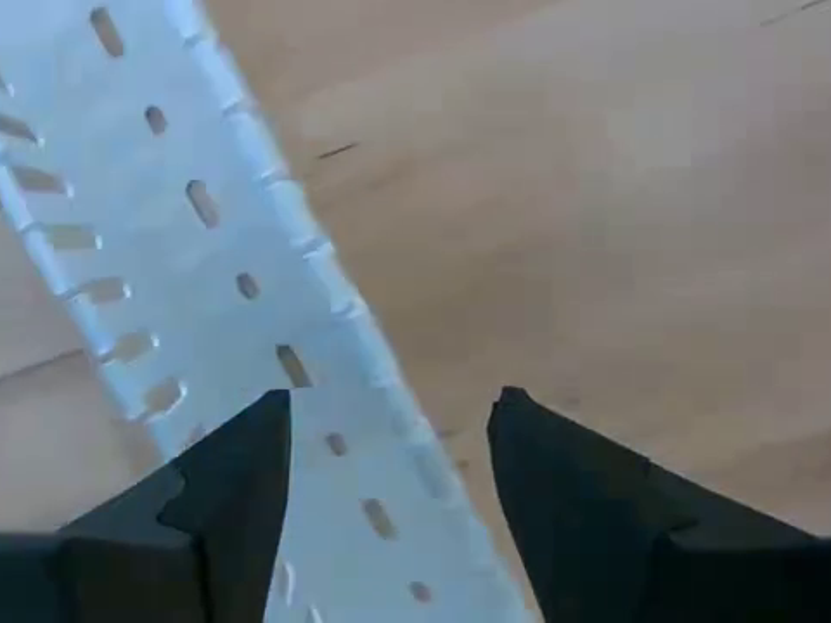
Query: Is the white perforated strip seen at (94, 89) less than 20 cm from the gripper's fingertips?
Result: yes
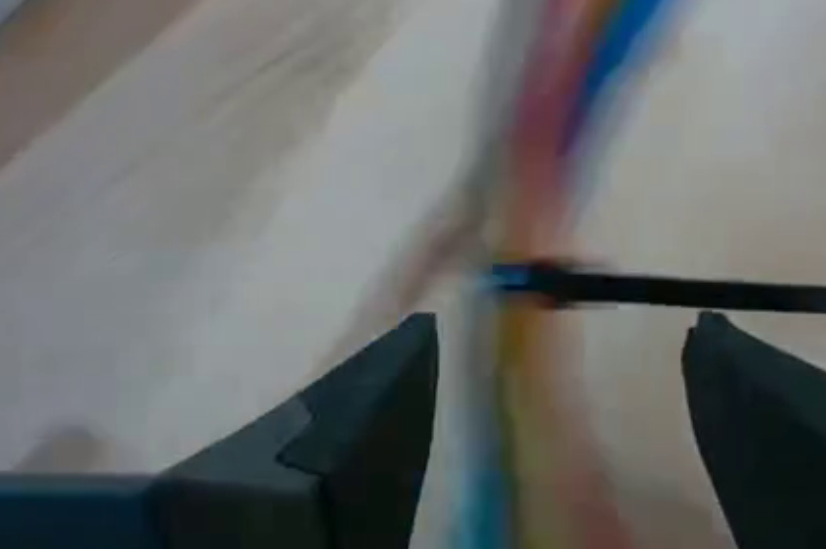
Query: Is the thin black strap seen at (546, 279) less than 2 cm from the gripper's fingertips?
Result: no
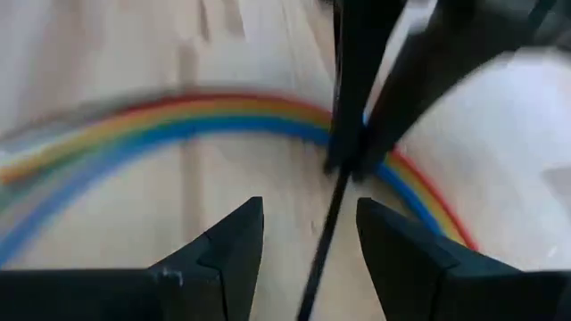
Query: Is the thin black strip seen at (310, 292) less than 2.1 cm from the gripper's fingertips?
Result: no
